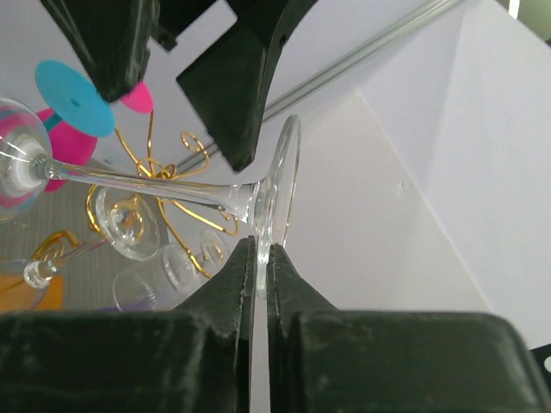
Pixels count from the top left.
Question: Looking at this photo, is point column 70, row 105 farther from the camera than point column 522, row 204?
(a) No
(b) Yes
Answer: a

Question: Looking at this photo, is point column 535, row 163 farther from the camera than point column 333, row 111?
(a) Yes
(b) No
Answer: b

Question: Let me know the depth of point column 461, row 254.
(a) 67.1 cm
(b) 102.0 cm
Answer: a

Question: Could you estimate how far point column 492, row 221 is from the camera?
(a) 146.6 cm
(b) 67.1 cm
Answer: b

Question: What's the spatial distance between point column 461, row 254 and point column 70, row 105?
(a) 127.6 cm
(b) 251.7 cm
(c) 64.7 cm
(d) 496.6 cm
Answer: c

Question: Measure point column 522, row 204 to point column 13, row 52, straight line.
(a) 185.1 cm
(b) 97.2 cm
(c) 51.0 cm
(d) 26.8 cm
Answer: b

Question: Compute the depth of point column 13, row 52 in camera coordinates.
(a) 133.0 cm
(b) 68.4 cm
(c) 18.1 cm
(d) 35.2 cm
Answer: b

